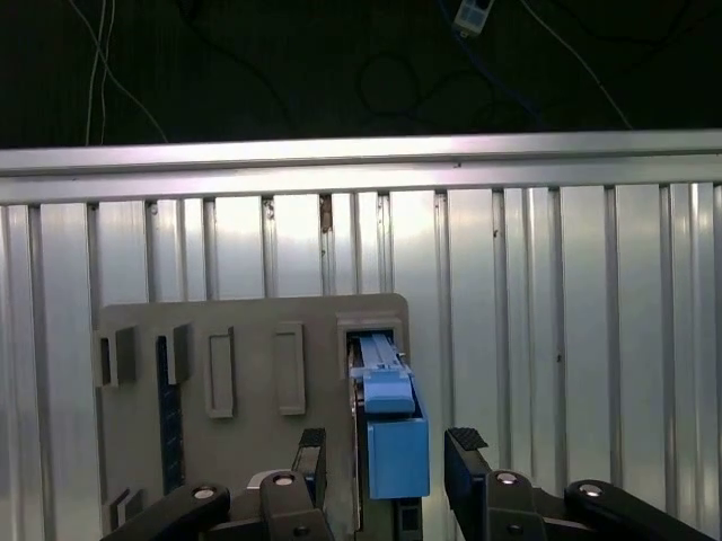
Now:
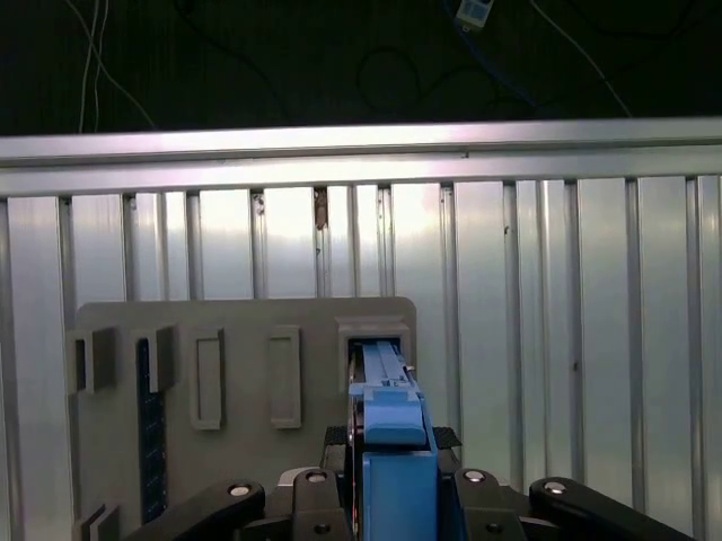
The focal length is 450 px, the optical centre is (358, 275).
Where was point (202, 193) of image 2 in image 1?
[217, 199]
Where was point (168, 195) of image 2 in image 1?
[187, 201]
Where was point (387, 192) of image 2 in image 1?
[386, 198]
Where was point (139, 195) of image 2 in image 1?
[160, 202]
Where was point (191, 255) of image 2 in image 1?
[207, 257]
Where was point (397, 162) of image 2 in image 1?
[395, 171]
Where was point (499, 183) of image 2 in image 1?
[488, 190]
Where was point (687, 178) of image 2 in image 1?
[661, 186]
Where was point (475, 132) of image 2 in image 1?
[467, 144]
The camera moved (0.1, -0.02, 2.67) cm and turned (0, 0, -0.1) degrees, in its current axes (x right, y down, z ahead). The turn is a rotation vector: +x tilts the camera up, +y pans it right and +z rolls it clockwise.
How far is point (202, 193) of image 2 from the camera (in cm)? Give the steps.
In image 1: (217, 199)
Lens distortion: small
Without the rotation = (217, 199) rotated by (0, 0, 0.1) degrees = (217, 199)
Disparity in x = 217 - 202 = 15 px
Pixels from centre = 217 - 358 = -141 px
Depth = (focal length * move right - pixels from centre * move ahead) / disparity = (450 * 0.1 - (-141) * 2.67) / 15 = (45 - (-376.47)) / 15 = 421.47 / 15 = 28.1 cm
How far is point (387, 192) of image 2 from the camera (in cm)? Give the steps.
In image 1: (386, 198)
Lens distortion: small
Without the rotation = (386, 198) rotated by (0, 0, 0.1) degrees = (386, 198)
Disparity in y = 198 - 192 = 6 px, too small to triangulate
Estimated depth: about 28.6 cm
